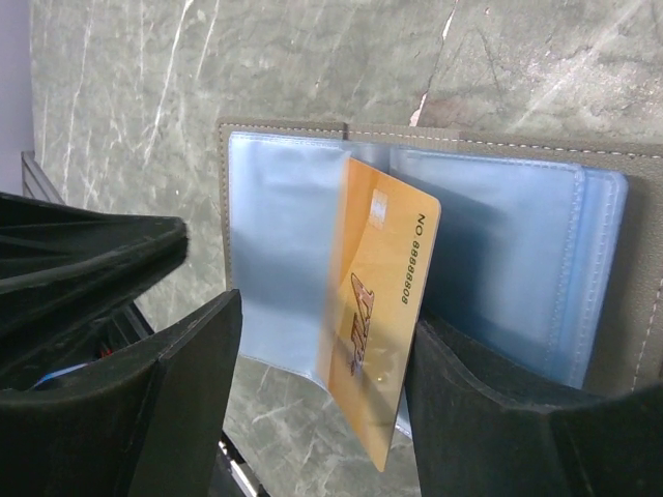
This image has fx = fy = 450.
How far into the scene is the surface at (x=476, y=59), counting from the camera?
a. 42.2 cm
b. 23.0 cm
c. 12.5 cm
c
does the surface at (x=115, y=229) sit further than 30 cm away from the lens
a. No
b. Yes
a
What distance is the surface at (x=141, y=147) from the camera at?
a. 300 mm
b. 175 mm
a
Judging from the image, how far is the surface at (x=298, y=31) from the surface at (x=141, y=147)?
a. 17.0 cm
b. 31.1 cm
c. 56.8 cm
a
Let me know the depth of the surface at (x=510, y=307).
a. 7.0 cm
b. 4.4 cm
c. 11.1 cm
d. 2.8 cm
c
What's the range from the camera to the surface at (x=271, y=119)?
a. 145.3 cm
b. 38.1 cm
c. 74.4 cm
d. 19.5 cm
d
